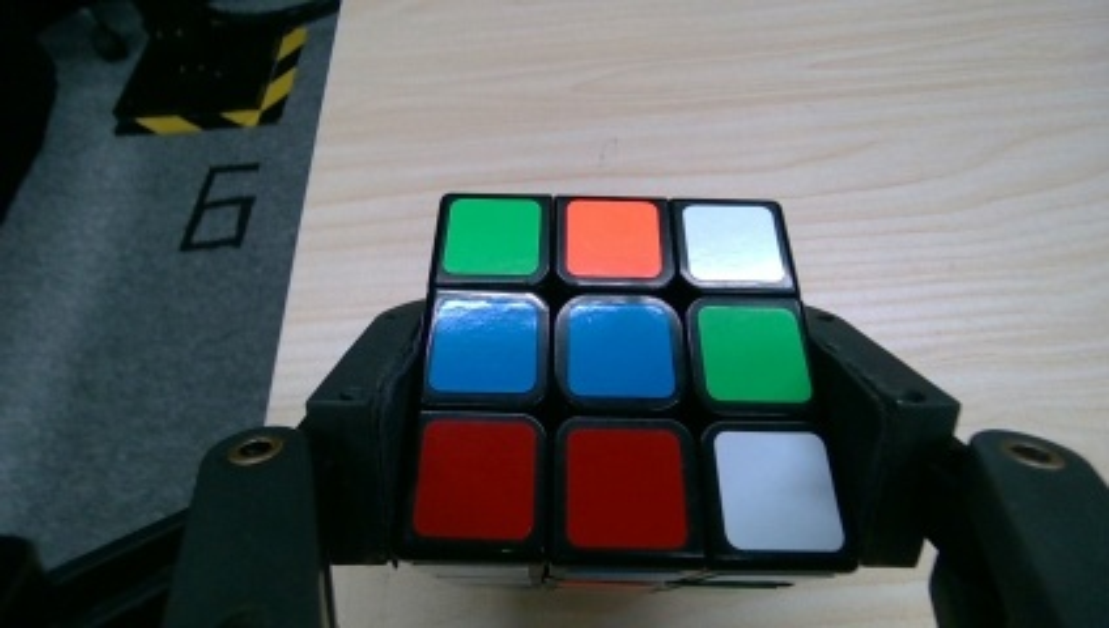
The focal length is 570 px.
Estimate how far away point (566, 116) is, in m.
0.223
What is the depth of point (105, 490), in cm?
81.3
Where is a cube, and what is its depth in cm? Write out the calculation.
Location: (618, 375)
Edge pixels: (563, 350), (676, 350)
Span in the image = 676 - 563 = 113 px
Real span ~ 1.6 cm
Distance = focal length * real span / span in the image = 570 * 1.6 / 113 = 8.1 cm
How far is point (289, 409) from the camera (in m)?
0.160
